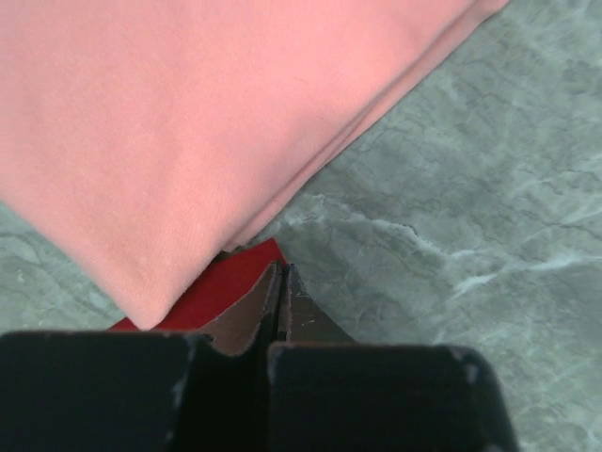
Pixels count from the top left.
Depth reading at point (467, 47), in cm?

15.9

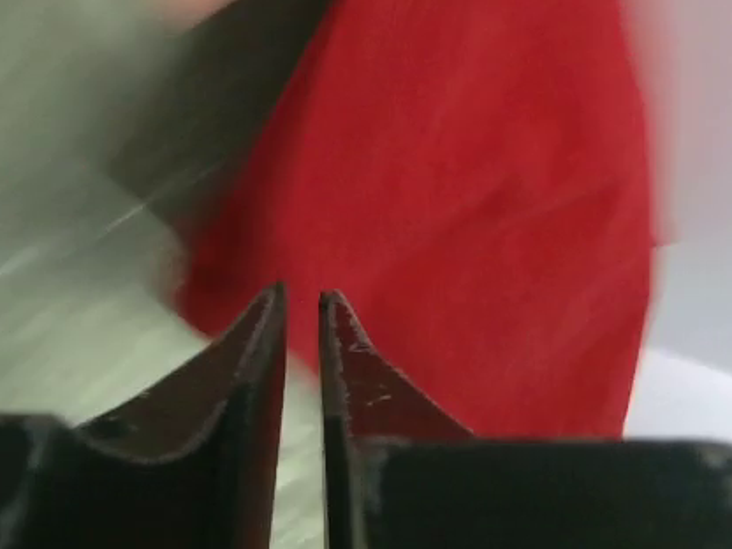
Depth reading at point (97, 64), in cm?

25.6

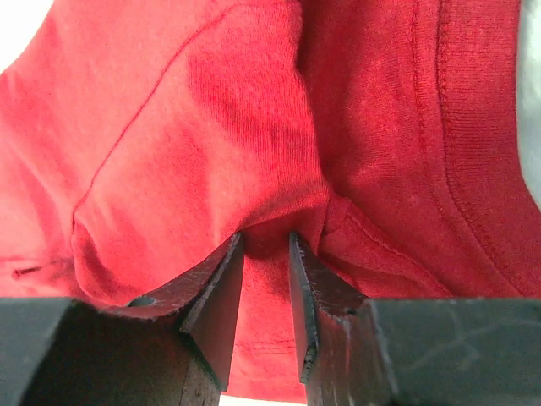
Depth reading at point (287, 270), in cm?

14.8

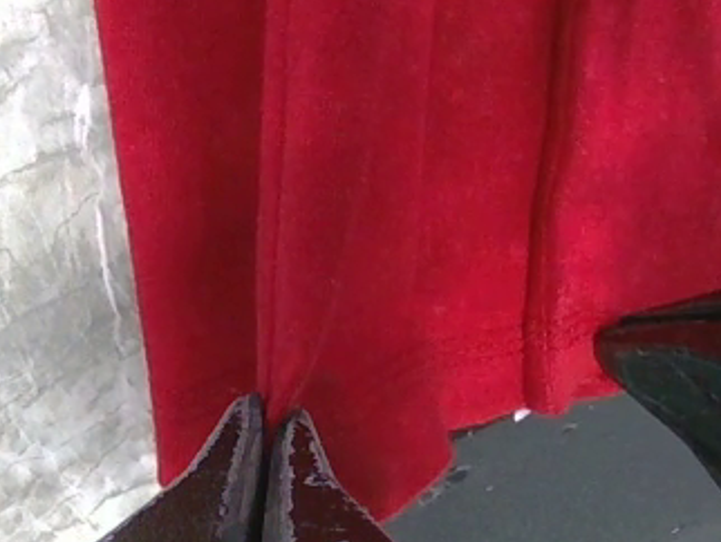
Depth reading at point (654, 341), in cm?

18.9

